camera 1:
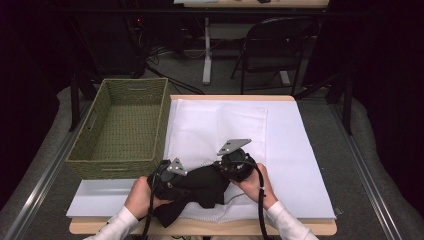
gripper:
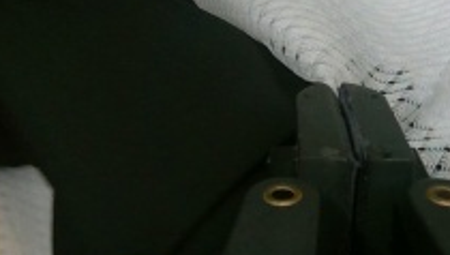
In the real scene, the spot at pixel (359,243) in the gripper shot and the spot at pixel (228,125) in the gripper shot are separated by 6 centimetres, point to point.
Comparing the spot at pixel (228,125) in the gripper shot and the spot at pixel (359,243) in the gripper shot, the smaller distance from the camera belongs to the spot at pixel (359,243) in the gripper shot.
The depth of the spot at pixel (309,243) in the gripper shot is 6 centimetres.
